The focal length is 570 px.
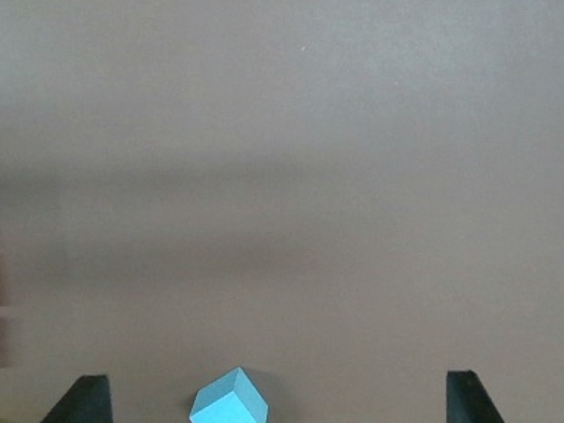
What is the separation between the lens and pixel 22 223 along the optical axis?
2.189 ft

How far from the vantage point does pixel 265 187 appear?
63.8cm

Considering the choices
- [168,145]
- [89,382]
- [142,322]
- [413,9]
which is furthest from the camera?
[142,322]

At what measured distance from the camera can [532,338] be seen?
0.654 metres

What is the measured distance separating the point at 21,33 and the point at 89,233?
9.09 inches

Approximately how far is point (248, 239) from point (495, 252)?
11.04 inches

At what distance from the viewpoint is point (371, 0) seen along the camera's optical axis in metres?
0.586

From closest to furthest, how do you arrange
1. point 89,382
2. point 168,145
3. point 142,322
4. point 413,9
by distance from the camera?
point 89,382, point 413,9, point 168,145, point 142,322

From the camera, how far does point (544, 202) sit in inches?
24.38

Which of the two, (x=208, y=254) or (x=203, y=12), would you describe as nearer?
(x=203, y=12)

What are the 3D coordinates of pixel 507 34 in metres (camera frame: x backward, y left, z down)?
(-0.583, -0.241, -0.189)

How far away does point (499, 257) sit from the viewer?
63.6 centimetres

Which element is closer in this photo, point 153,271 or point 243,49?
point 243,49

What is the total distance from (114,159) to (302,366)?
321 millimetres

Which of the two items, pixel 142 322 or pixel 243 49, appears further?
pixel 142 322

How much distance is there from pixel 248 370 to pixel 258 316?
0.227 ft

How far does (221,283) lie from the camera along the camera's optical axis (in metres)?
0.666

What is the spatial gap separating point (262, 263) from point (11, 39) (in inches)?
14.51

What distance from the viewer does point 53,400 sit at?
2.339 feet

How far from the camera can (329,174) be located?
2.066ft

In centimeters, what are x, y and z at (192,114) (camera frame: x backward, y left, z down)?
(-62.6, 9.8, -10.7)

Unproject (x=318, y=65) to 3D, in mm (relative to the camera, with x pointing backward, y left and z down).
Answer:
(-605, -40, -157)

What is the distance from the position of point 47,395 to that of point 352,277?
39.2 cm
